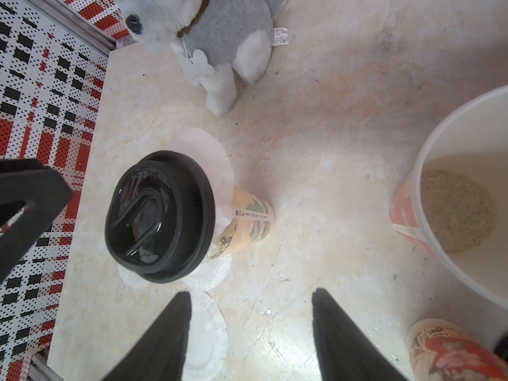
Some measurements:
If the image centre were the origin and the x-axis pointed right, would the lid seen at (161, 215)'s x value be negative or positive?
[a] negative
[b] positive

a

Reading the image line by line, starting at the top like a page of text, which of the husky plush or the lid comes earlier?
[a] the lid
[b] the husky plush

b

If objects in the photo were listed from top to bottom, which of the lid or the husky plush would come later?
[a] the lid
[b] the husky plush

a

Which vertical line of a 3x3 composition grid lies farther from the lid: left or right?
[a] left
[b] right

b

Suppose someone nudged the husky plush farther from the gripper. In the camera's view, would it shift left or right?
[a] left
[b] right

a

